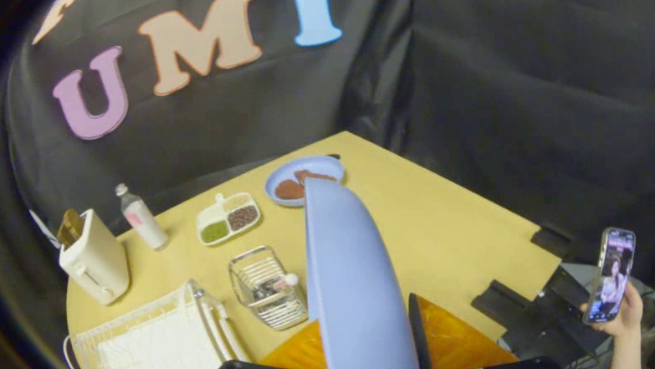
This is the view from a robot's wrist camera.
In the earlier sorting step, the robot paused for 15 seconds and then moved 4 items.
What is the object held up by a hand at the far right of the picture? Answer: A smartphone.
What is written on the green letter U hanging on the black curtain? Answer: The letter U is purple, with no visible writing.
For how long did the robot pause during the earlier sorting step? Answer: The robot paused for 15 seconds.
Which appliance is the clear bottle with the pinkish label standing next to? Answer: The bottle is standing next to the white toaster.
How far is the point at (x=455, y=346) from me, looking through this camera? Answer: 7.6 centimetres
